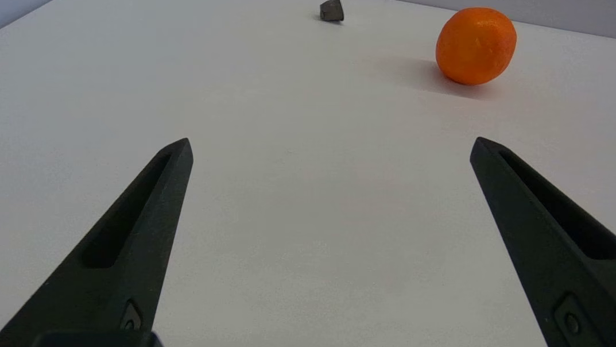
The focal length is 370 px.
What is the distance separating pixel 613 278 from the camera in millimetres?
69

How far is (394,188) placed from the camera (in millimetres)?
262

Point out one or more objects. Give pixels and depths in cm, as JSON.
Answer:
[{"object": "ball", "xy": [475, 46], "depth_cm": 35.1}, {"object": "capsule", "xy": [332, 9], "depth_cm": 46.9}]

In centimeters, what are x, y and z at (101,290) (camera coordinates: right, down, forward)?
(-3.7, 2.1, 6.7)

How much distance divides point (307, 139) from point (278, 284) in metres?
0.128

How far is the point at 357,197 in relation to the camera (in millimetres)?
251

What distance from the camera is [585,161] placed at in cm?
32.0

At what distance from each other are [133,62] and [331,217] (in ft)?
0.806

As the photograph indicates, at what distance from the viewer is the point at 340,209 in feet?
0.793

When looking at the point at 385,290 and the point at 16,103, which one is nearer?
the point at 385,290

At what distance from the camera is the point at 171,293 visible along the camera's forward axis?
18.6 cm

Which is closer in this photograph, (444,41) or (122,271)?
(122,271)

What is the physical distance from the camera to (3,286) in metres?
0.177

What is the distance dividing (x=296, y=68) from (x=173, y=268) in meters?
0.246

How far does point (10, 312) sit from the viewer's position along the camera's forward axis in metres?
0.168

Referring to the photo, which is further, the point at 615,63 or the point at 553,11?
the point at 553,11

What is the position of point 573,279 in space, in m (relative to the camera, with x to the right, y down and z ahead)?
(0.054, 0.021, 0.075)

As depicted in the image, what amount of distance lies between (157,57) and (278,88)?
0.124m
